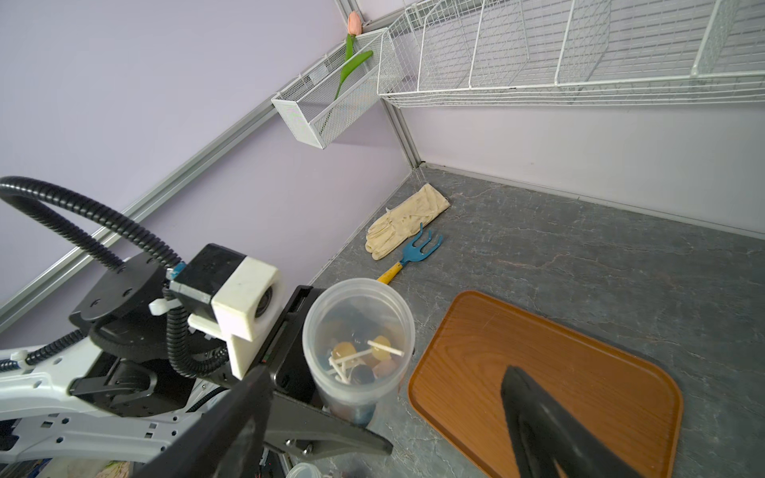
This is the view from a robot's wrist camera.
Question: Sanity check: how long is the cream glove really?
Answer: About 24.4cm

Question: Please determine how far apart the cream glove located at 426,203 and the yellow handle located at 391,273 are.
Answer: About 21.8cm

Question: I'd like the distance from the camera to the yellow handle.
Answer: About 62.9cm

